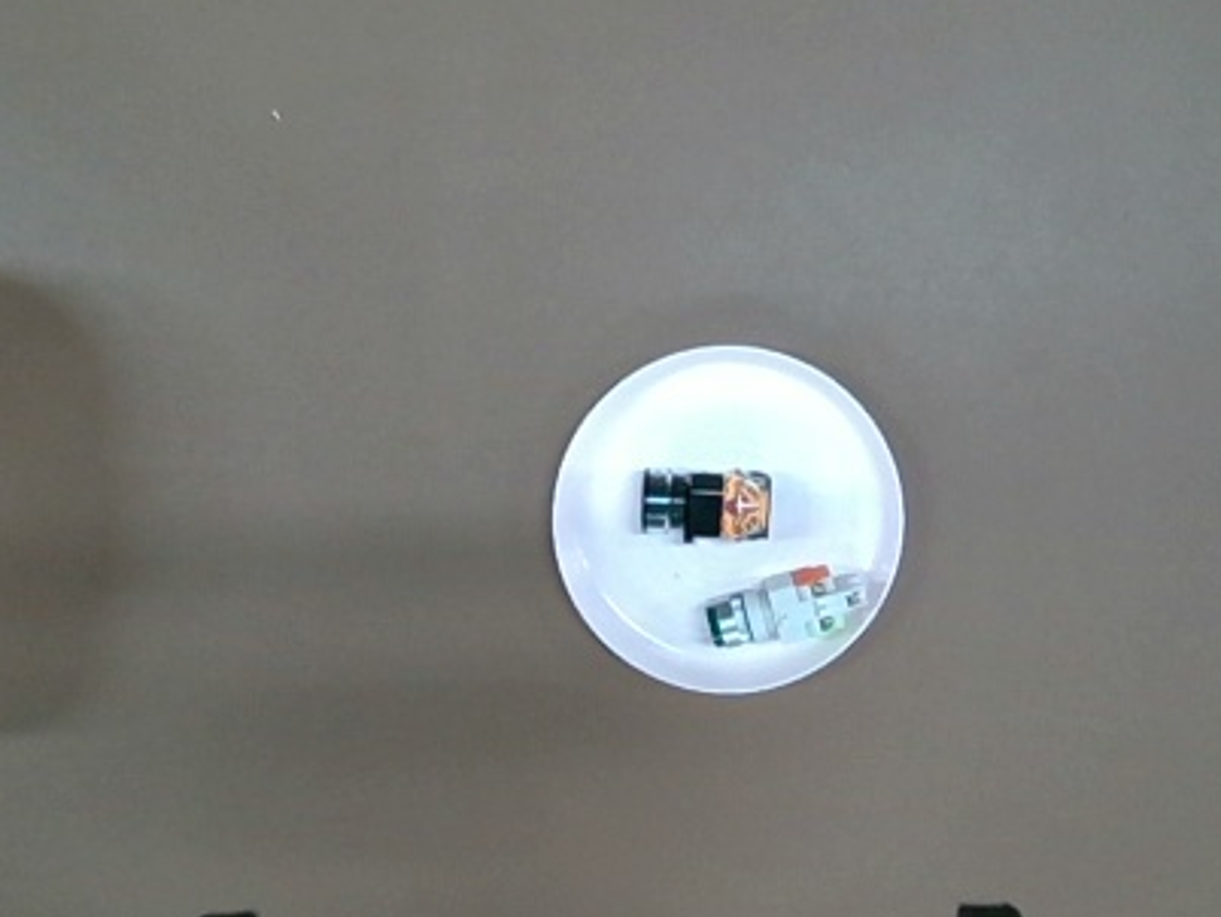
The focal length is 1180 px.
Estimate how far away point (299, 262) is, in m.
0.625
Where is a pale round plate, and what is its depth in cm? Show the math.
Pixel: (712, 408)
Edges: (554, 520), (903, 520)
Span in pixels = 903 − 554 = 349 px
Real span ≈ 18.5 cm
Distance = focal length × real span ÷ span in pixels = 1180 × 18.5 ÷ 349 = 62.6 cm
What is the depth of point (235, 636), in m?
0.650
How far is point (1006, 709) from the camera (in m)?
0.645
